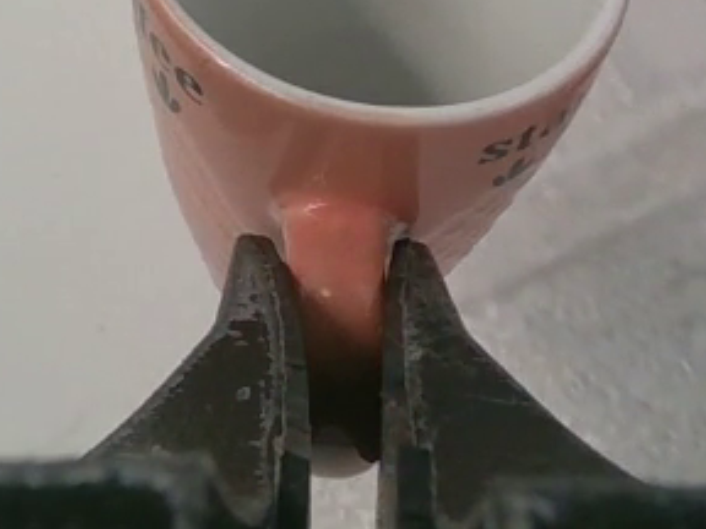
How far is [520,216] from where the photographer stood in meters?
0.341

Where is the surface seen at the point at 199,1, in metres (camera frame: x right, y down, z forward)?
(-0.022, -0.037, 0.147)

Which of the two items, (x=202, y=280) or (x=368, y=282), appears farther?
(x=202, y=280)

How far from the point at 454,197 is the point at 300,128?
0.077 feet

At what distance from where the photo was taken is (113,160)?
337 mm

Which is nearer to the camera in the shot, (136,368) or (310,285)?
(310,285)

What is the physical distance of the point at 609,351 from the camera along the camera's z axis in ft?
1.076

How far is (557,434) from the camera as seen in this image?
0.085 meters

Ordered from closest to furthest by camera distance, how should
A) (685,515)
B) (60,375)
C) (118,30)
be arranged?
(685,515) → (60,375) → (118,30)

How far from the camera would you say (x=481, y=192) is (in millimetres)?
136

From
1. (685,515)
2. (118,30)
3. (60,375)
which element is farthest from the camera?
(118,30)

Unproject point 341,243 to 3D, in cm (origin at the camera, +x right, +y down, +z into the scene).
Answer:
(-0.1, -0.3, 13.1)

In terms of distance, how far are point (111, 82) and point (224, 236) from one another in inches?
8.16

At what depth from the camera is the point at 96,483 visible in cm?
3.6

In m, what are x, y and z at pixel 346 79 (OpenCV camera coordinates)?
(-0.001, -0.031, 0.177)

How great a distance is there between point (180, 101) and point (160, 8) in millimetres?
14

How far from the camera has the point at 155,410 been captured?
0.286 ft

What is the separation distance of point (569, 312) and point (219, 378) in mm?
248

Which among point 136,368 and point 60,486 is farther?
point 136,368

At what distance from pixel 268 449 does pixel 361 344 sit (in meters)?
0.026

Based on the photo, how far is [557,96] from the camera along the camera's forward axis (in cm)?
12.7

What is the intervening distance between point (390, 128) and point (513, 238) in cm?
22.2

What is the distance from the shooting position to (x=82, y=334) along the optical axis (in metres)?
0.318
